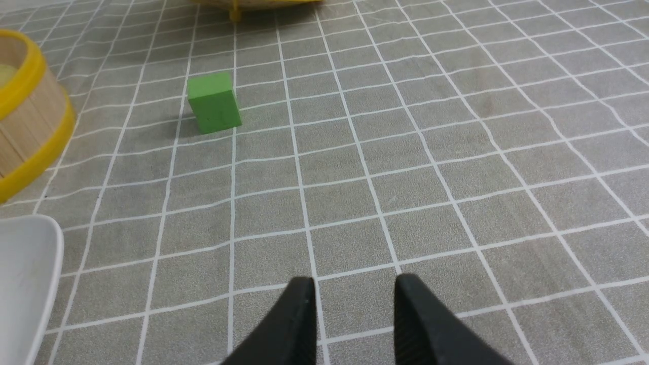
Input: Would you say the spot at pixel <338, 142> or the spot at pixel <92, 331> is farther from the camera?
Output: The spot at pixel <338, 142>.
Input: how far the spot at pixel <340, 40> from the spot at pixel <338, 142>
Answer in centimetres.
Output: About 18 centimetres.
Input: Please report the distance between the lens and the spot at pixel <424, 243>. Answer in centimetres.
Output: About 28 centimetres.
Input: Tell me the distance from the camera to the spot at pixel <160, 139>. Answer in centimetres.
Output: About 39 centimetres.
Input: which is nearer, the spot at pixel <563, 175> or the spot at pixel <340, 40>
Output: The spot at pixel <563, 175>.
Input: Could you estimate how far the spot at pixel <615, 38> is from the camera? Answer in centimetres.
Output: About 44 centimetres.
